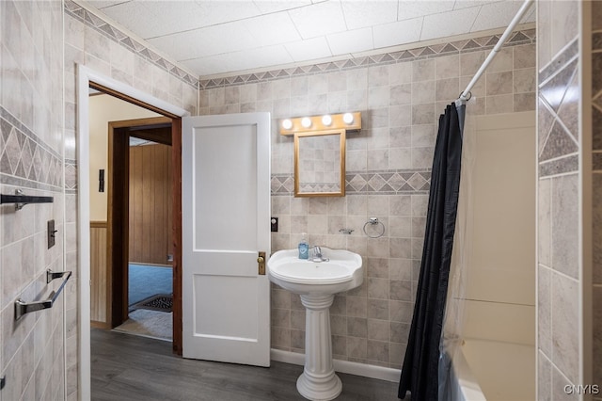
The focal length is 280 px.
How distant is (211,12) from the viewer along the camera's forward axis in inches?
63.2

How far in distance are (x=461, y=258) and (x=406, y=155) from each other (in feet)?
2.62

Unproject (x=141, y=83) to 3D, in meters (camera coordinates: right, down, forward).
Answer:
(-1.10, -0.80, 1.90)

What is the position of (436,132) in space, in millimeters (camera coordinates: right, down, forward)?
(929, -466, 1890)

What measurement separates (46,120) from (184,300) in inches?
62.9

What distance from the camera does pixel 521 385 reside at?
1.58 metres

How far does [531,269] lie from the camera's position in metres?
1.72

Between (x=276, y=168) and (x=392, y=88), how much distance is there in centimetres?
104

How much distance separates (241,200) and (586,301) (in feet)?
6.29

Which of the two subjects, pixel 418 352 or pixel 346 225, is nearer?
pixel 418 352

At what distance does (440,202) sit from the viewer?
154 centimetres

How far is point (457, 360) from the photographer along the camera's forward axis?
1.39m

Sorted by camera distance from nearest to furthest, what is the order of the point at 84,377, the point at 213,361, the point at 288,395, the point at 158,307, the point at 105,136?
the point at 84,377 < the point at 288,395 < the point at 213,361 < the point at 105,136 < the point at 158,307

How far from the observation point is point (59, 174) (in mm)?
1384

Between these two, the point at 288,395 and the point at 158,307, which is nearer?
the point at 288,395

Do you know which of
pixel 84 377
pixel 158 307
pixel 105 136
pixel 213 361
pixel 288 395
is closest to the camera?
pixel 84 377

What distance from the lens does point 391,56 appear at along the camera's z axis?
1975mm

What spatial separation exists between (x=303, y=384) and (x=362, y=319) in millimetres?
595

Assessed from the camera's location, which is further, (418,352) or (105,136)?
(105,136)

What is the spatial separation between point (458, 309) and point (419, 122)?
3.95 feet

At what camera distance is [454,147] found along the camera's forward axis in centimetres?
150

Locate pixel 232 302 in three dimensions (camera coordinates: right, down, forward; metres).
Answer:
(-0.54, 0.81, 2.19)

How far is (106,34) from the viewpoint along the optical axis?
5.47 ft
